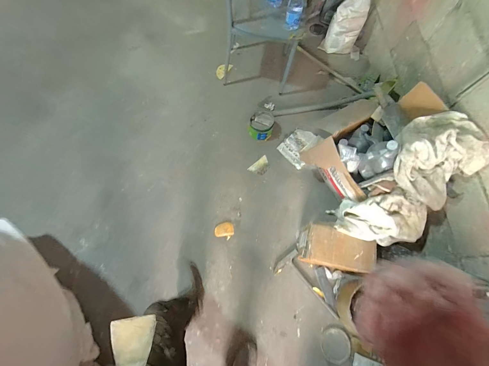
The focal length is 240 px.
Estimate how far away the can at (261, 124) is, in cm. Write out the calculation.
Edges: (261, 111), (261, 140)
True size ~ 17.6 cm
Apparent size = 140 - 111 = 29 px
Depth = focal length * true size / apparent size = 240 * 17.6 / 29 = 145.7 cm
